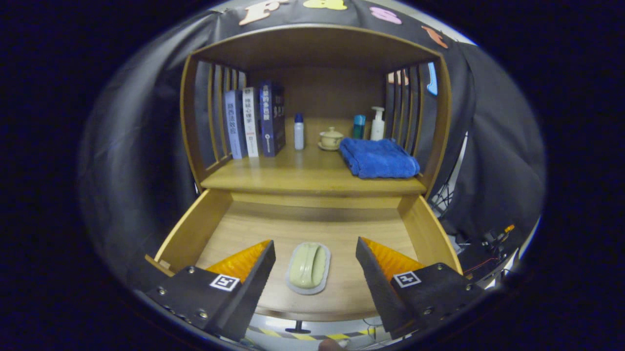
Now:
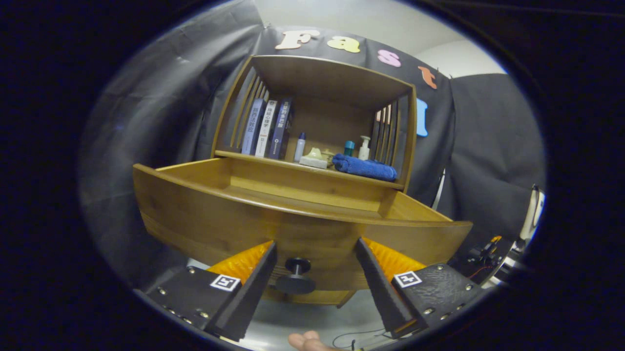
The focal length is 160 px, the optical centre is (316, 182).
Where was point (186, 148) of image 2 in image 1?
[179, 159]
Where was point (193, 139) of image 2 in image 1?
[182, 148]
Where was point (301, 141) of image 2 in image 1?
[298, 125]
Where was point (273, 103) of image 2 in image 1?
[249, 91]
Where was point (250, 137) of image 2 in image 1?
[236, 139]
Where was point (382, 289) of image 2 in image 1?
on the gripper
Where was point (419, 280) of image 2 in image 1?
on the gripper
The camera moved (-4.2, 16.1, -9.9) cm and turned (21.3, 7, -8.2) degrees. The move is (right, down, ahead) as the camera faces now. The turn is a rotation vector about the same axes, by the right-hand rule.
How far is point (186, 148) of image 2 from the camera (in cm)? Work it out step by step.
In image 1: (179, 159)
Lens distortion: too large to triangulate
Depth by eye ~ 55.6 cm
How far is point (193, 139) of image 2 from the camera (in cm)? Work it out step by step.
In image 1: (182, 148)
Lens distortion: too large to triangulate
Depth by eye ~ 57.5 cm
